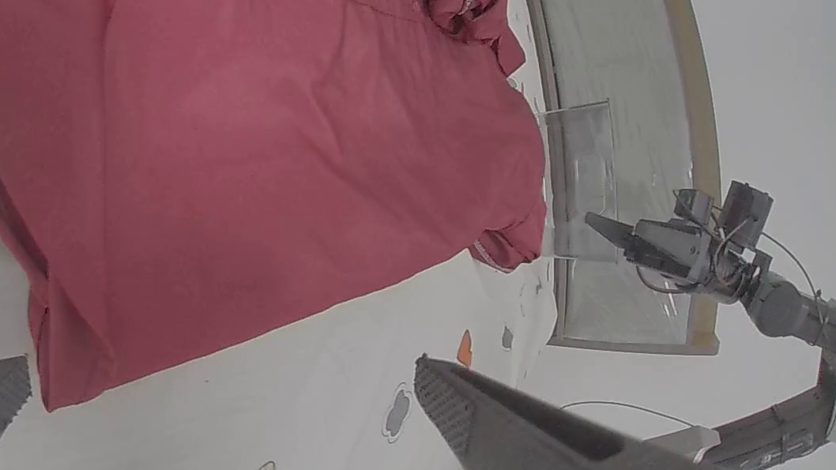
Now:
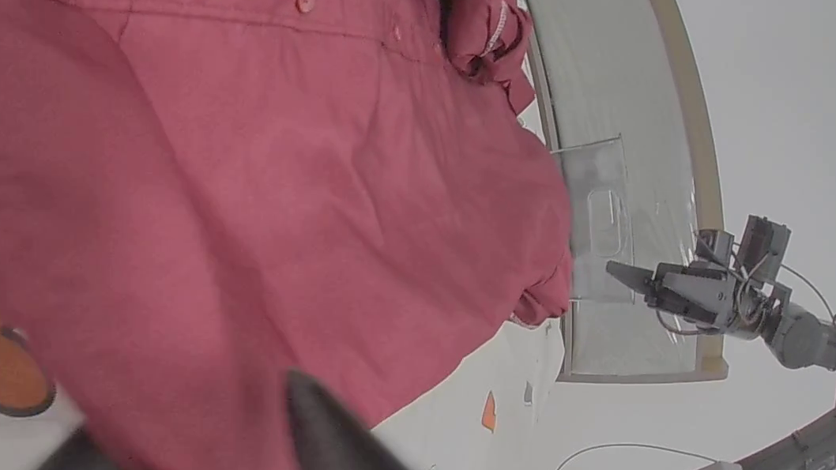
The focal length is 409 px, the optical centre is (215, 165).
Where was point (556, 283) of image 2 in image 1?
[528, 229]
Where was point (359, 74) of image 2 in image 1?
[324, 21]
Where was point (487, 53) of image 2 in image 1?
[465, 11]
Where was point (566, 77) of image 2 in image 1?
[569, 46]
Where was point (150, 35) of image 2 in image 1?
out of view
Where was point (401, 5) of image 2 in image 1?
out of view
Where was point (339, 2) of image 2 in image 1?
out of view
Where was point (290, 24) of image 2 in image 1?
out of view
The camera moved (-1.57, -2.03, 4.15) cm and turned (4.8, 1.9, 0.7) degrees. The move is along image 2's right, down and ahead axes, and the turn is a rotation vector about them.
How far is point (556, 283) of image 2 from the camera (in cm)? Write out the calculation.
Same point in image 1: (528, 229)
Lens distortion: too large to triangulate
Depth ~ 28.4 cm
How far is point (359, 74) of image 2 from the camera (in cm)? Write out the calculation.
Same point in image 1: (324, 21)
Lens distortion: small
Without the rotation = (324, 21) rotated by (-4.8, -1.9, -0.7) degrees = (306, 58)
Disparity in x = 306 - 359 = -53 px
Pixels from centre = 306 - 215 = 91 px
Depth = (focal length * move right - pixels from centre * move ahead) / disparity = (409 * (-1.57) - 91 * 4.15) / (-53) = (-642.13 - 377.65) / (-53) = -1019.78 / (-53) = 19.2 cm
